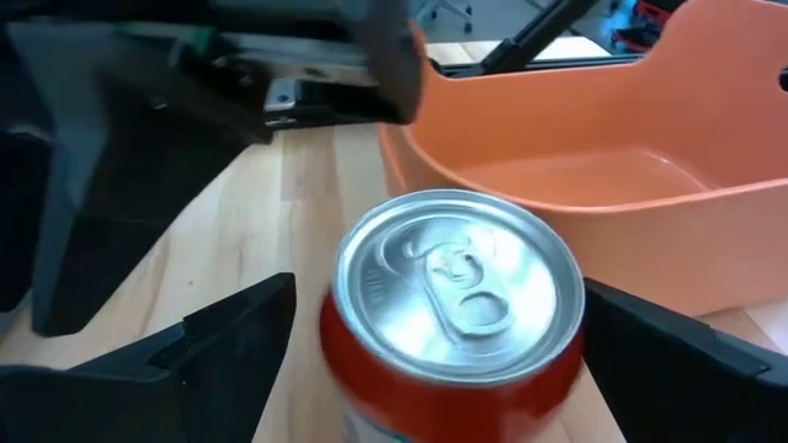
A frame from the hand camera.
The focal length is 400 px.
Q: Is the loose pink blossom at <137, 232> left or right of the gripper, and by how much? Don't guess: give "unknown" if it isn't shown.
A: unknown
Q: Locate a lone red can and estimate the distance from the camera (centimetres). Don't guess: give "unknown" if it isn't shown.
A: <456, 307>, 8.4 centimetres
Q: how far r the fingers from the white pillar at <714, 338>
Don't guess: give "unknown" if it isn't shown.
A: unknown
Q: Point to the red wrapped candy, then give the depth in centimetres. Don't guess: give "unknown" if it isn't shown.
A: unknown
